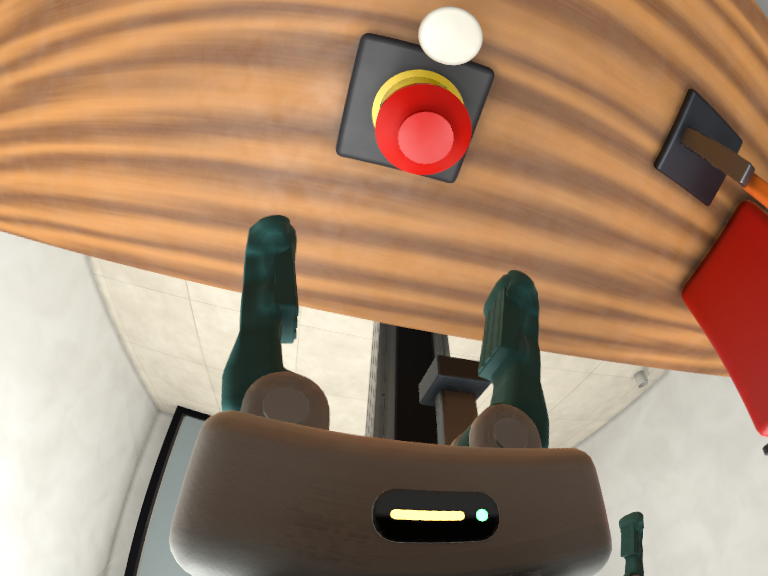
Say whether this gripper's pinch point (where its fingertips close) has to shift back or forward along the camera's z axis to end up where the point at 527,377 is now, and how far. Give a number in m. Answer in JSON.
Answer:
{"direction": "back", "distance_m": 0.036}

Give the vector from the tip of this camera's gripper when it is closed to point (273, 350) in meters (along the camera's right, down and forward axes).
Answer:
(-0.030, 0.022, -0.048)

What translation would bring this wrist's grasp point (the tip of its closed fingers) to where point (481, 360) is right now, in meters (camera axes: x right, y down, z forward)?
(0.026, 0.031, -0.019)

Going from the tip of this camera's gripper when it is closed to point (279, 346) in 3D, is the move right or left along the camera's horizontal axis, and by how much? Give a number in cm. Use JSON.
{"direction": "left", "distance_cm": 3.0}

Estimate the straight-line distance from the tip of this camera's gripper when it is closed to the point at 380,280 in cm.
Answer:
29.0

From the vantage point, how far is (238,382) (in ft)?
0.215

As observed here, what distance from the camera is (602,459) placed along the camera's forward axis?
227.2 centimetres

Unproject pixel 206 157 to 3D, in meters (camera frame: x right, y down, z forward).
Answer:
(-0.189, -0.139, 0.310)

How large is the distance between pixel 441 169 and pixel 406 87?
0.065m

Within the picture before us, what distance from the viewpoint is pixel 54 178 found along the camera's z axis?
1.005 ft

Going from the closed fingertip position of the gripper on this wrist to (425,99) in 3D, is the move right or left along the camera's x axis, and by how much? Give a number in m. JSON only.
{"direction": "right", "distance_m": 0.022}

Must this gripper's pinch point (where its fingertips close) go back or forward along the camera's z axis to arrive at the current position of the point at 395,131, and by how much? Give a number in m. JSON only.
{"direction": "forward", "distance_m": 0.088}

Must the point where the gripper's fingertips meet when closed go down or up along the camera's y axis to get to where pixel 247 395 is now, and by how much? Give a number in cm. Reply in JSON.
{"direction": "down", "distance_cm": 3.0}

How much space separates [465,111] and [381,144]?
0.208 feet

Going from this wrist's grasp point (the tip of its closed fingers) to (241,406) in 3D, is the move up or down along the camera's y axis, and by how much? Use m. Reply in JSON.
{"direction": "down", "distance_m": 0.032}

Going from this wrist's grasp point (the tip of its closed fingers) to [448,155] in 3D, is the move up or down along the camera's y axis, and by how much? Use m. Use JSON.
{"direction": "up", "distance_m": 0.084}

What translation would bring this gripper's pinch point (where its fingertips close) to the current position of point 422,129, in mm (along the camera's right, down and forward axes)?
(20, -93, 77)

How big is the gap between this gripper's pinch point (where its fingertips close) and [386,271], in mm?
281

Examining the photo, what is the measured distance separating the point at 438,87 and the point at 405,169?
0.065m

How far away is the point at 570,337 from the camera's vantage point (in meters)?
0.474
